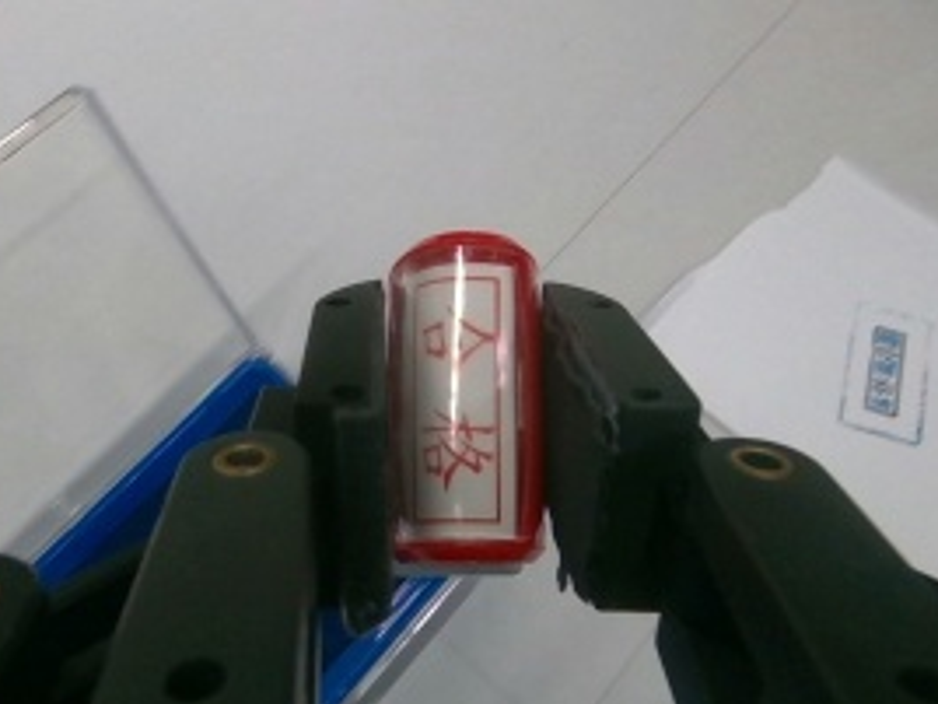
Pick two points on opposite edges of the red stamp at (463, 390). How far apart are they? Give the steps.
Physical size ≈ 4.7 cm
Opposite edges: (460, 232), (468, 568)
Size in pixels = √((468 - 460)² + (568 - 232)²) = 336 px
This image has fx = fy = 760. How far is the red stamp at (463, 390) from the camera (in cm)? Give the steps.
Depth = focal length × physical size / size in pixels = 760 × 4.7 / 336 = 10.6 cm
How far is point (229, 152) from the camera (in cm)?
26.1
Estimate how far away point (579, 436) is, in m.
0.092
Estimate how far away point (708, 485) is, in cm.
7.6
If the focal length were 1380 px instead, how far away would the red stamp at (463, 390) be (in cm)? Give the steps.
Depth = focal length × physical size / size in pixels = 1380 × 4.7 / 336 = 19.3 cm
